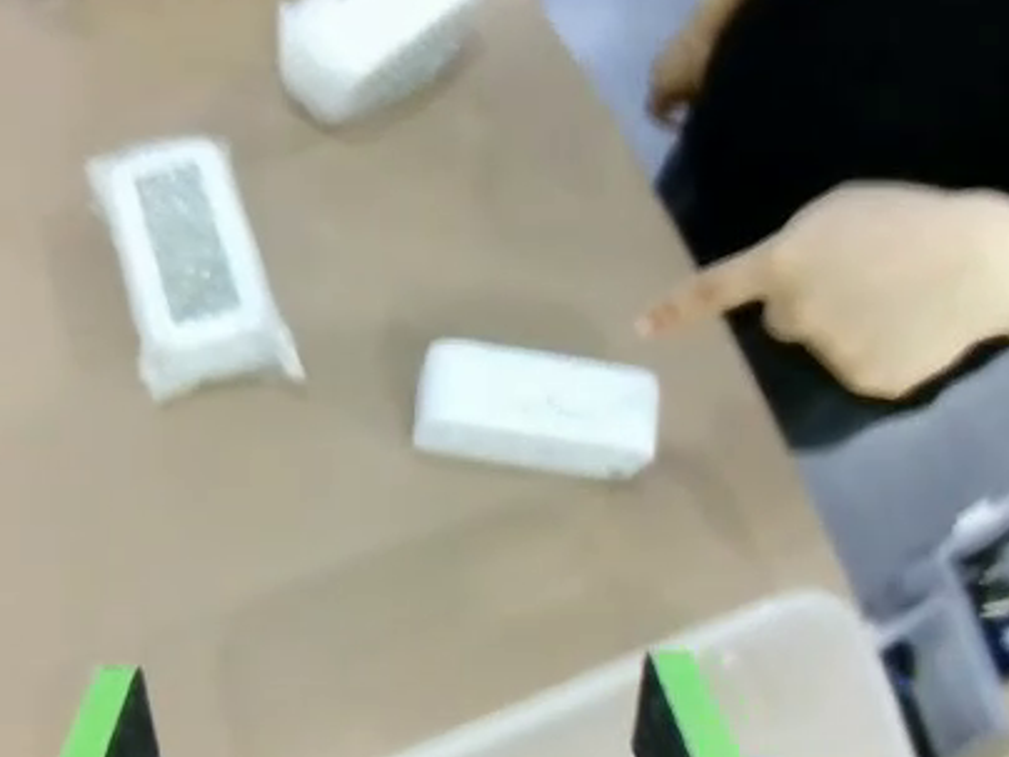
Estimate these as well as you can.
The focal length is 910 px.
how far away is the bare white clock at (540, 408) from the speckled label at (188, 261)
21.7 cm

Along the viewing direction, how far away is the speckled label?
51.5 cm

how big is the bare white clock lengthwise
13.5 cm

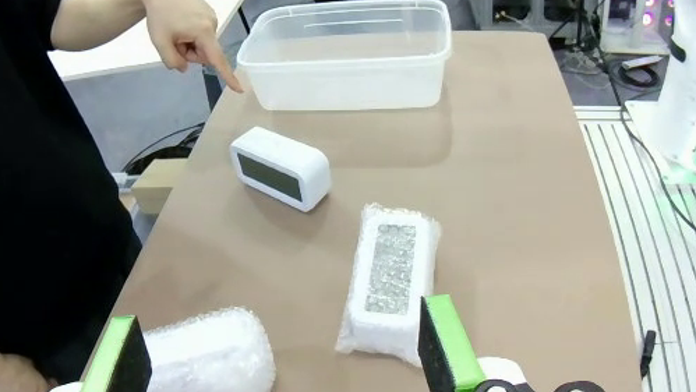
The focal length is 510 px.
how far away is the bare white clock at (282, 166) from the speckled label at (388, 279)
20.3 cm

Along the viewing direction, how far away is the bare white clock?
61.4 cm

